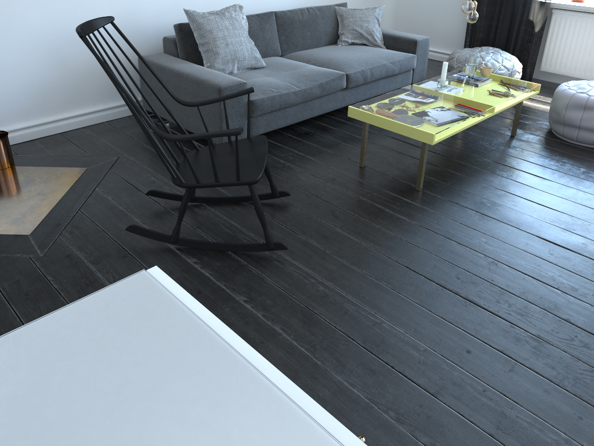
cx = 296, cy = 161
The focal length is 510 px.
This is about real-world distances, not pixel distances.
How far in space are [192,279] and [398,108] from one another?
31.6 feet

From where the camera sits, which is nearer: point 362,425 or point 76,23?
point 362,425

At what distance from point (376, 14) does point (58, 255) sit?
11.4 feet

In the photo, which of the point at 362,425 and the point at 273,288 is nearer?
the point at 362,425

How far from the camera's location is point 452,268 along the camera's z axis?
2326 millimetres

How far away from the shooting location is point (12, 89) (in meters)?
3.37

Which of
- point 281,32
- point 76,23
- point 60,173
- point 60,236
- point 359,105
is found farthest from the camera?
point 359,105

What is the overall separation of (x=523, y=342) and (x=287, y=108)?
2.19 m

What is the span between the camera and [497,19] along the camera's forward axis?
509 cm

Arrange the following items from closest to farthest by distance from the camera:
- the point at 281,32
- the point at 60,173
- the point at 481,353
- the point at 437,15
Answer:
1. the point at 481,353
2. the point at 60,173
3. the point at 281,32
4. the point at 437,15

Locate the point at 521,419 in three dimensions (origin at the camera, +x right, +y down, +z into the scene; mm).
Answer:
(713, 816, 1621)

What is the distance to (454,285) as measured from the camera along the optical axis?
7.26ft

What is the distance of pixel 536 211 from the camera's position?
2.80m

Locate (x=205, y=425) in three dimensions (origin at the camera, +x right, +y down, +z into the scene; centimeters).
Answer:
(-157, 453, 880)

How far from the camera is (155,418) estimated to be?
8.86m

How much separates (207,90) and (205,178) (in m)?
1.07

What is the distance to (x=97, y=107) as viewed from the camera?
3831 mm

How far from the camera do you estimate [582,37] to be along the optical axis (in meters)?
4.73

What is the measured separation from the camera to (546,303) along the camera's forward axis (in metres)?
2.12

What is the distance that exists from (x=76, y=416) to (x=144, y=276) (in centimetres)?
259

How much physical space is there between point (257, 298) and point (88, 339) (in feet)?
28.4

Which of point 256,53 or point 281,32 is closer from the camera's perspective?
point 256,53

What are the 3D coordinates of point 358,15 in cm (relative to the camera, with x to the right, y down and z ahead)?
(56, -134, 468)
